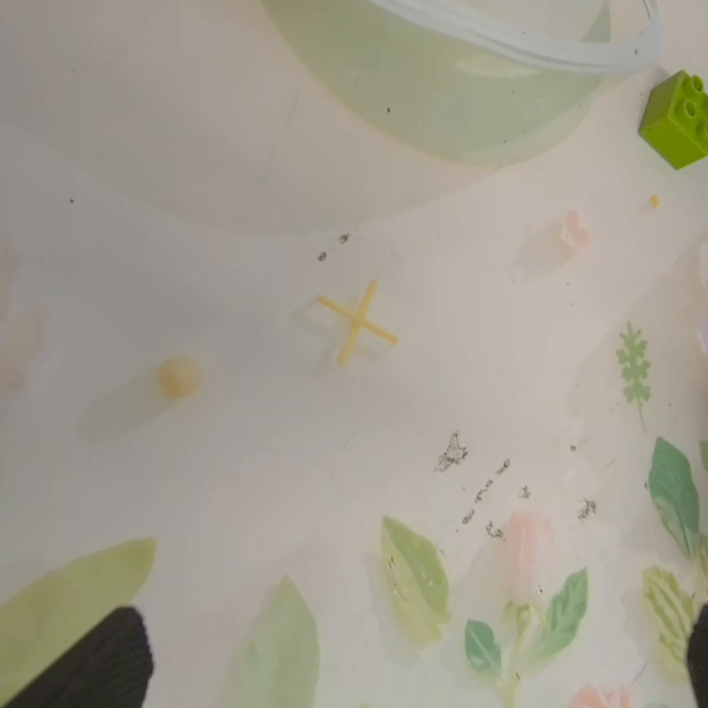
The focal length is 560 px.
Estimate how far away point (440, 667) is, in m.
0.20
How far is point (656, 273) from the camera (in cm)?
28.4
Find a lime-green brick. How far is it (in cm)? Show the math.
Location: (682, 114)
Edge pixels: (654, 148), (706, 95)
Size in pixels = √((706 - 654)² + (148 - 95)²) = 74 px
True size ≈ 3.7 cm
Distance = focal length · true size / size in pixels = 560 · 3.7 / 74 = 28.0 cm
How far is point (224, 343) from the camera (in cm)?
18.3
